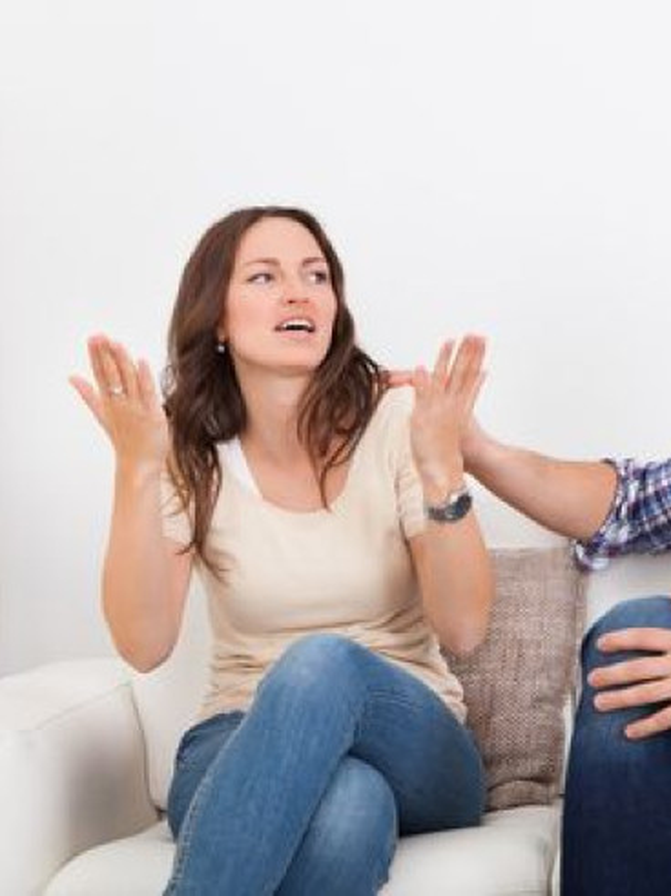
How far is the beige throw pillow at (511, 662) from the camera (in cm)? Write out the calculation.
Edges: (532, 546), (493, 811)
Physical size ≈ 37.1 cm
Size in pixels = √((532 − 493)² + (811 − 546)²) = 268 px
Focal length ≈ 1490 px
Depth = focal length × physical size / size in pixels = 1490 × 37.1 / 268 = 206.3 cm
